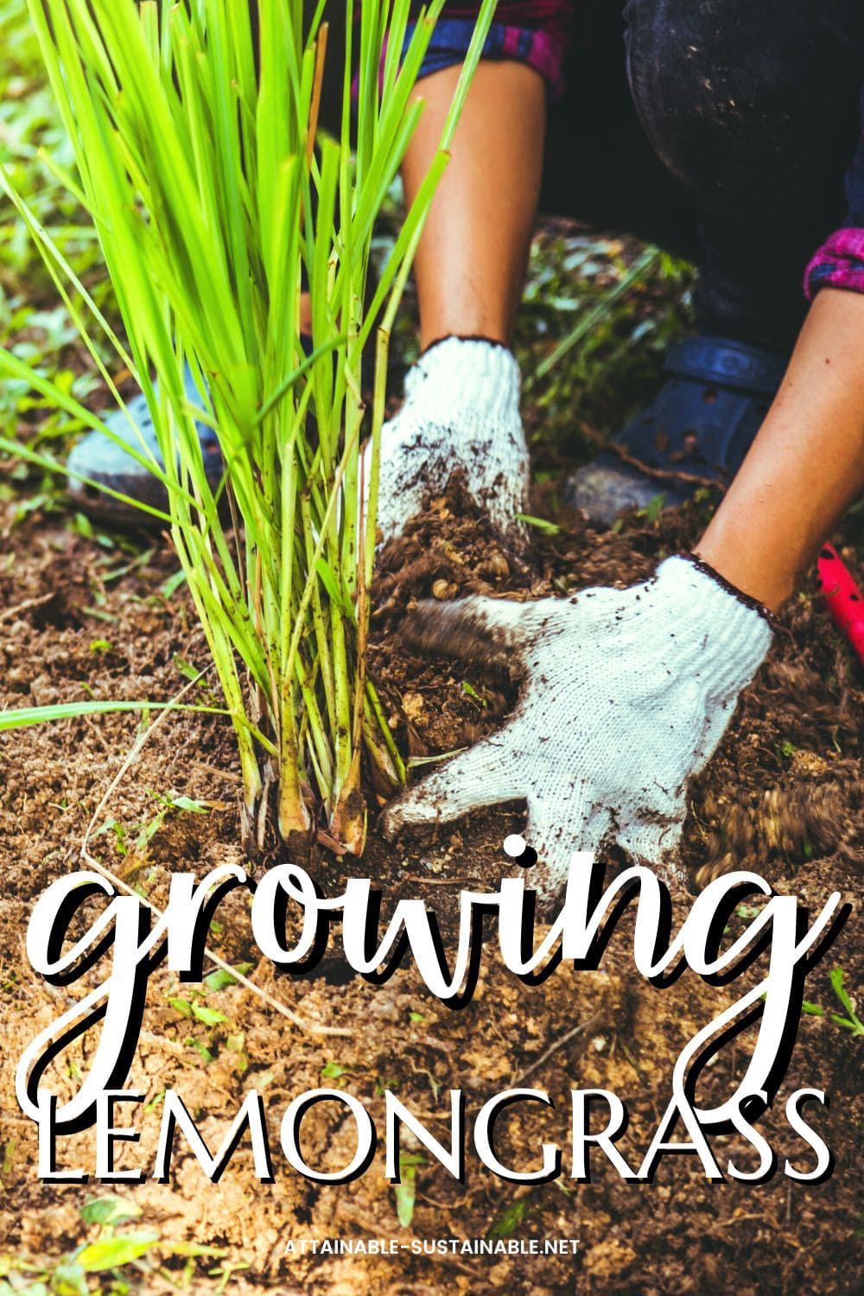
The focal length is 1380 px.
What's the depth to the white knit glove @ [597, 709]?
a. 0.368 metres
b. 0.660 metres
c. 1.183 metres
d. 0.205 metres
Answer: b.
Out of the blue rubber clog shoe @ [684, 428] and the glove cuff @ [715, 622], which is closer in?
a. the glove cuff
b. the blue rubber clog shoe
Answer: a.
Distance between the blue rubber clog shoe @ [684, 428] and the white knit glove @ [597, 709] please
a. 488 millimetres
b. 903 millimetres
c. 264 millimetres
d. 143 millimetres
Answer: c.
